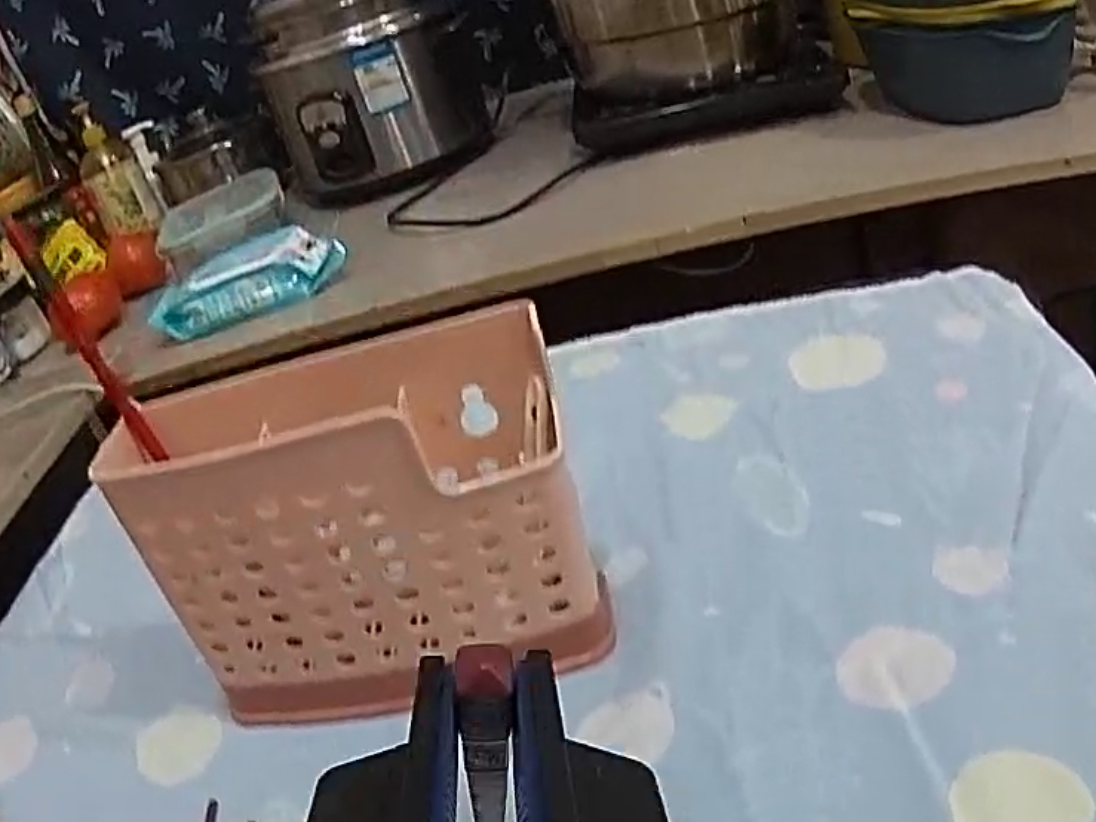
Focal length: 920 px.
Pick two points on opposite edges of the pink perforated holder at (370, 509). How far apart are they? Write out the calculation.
Real size ~ 15.9 cm
Opposite edges: (304, 358), (396, 709)
Size in the image = sqrt((396 - 304)**2 + (709 - 358)**2) = 363 px
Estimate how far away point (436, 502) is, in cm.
34.5
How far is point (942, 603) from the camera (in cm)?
34.9
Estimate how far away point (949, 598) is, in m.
0.349
